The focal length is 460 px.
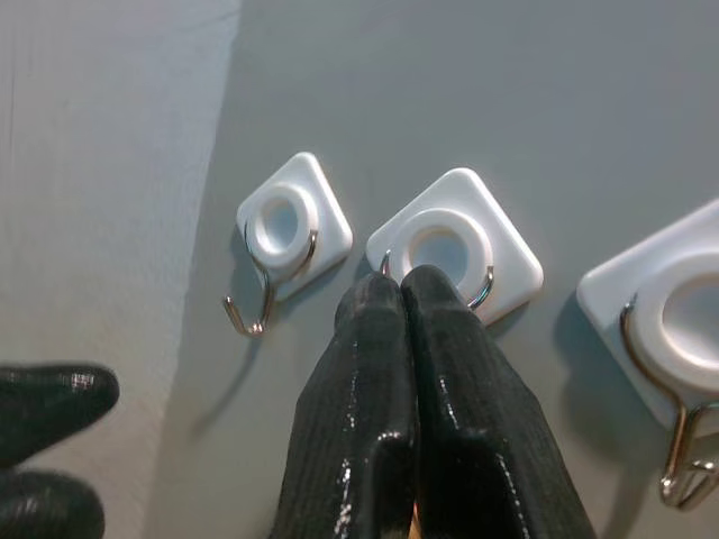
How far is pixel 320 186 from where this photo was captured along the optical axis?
149 millimetres

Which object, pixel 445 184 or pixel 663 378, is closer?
pixel 663 378

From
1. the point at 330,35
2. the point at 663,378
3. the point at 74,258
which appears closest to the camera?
the point at 663,378

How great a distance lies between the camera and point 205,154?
19.7 centimetres

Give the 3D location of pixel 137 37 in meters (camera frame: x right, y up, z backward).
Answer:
(-0.115, 0.117, -0.234)

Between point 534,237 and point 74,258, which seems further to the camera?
point 74,258

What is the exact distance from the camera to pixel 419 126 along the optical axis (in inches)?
5.32

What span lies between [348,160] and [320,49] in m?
0.046

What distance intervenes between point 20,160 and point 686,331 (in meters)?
0.370

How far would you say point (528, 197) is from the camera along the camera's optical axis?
4.52 inches

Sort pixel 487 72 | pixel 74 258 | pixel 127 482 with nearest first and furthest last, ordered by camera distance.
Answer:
pixel 487 72, pixel 127 482, pixel 74 258

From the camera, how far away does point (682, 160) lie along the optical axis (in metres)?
0.099

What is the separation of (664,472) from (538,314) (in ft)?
0.133

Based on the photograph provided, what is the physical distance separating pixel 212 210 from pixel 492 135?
11.9cm

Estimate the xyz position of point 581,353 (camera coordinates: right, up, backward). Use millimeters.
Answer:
(52, -21, -107)

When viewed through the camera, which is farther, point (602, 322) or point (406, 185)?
point (406, 185)

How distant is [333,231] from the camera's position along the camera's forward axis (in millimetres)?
147

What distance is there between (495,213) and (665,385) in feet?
0.174

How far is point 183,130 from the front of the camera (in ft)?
0.680

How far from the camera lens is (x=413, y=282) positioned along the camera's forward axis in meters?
0.099

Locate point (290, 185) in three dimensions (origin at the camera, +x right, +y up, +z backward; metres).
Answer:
(-0.023, 0.026, -0.153)

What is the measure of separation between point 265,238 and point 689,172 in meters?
0.125

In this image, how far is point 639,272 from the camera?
101mm
